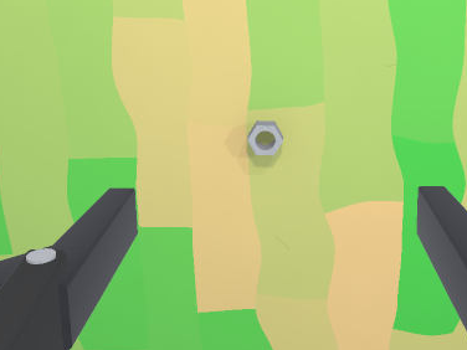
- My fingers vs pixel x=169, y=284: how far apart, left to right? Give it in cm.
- left by 6.3cm
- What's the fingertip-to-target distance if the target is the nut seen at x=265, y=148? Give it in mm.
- 179mm
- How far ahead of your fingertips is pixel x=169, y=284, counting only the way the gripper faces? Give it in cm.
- 18.5cm
